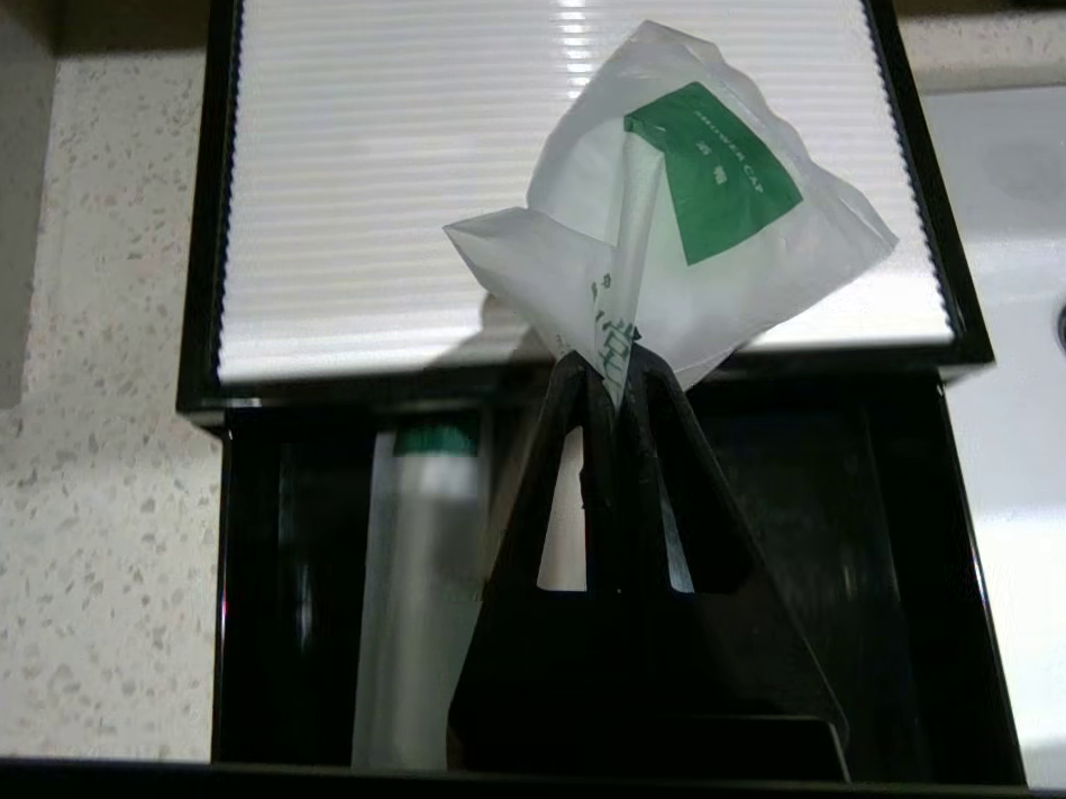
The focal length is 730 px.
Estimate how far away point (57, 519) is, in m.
0.237
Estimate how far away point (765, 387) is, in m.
0.208
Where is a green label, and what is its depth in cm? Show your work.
Position in the image: (731, 184)
Endpoints: (679, 89), (748, 237)
Span in the image = sqrt((748 - 679)^2 + (237 - 89)^2) = 163 px
Actual span: about 3.0 cm
Depth = focal length * actual span / span in the image = 730 * 3.0 / 163 = 13.4 cm
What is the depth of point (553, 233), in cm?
12.7
